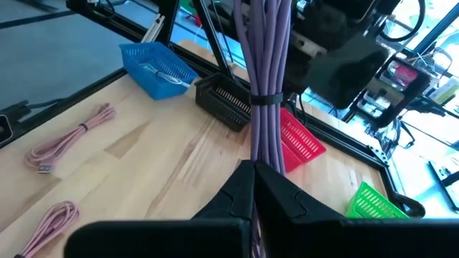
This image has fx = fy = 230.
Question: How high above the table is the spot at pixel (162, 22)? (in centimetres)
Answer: roughly 9.0 cm

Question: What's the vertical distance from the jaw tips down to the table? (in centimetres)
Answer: roughly 26.9 cm

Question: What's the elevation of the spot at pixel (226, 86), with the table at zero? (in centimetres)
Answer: roughly 2.9 cm

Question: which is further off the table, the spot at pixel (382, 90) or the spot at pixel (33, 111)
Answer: the spot at pixel (382, 90)

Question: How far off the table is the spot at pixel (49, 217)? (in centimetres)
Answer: roughly 1.5 cm

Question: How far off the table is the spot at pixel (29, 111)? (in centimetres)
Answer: roughly 2.0 cm

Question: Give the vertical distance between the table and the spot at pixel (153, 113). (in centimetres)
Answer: roughly 0.0 cm

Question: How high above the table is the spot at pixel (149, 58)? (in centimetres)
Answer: roughly 1.8 cm

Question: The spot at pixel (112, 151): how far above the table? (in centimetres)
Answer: roughly 0.0 cm

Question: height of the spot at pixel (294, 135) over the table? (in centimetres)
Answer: roughly 2.4 cm

